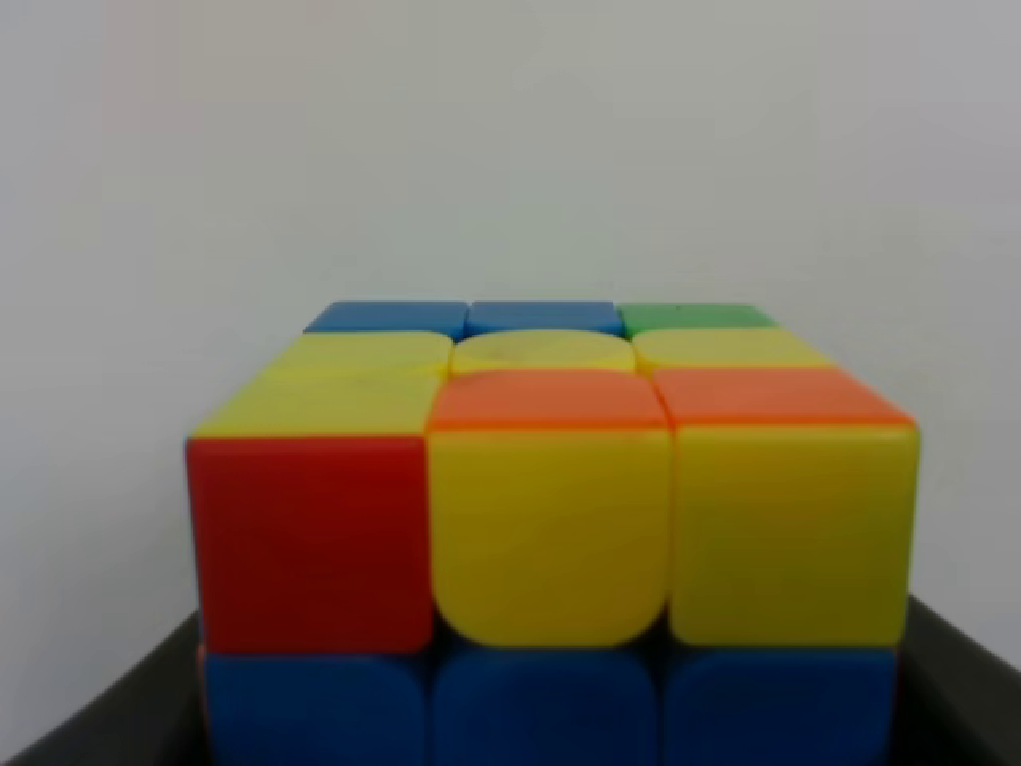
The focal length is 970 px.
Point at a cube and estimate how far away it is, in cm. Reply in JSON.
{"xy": [547, 458], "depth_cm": 7.2}
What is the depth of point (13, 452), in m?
0.198
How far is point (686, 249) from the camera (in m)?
0.171
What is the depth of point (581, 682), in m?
0.076
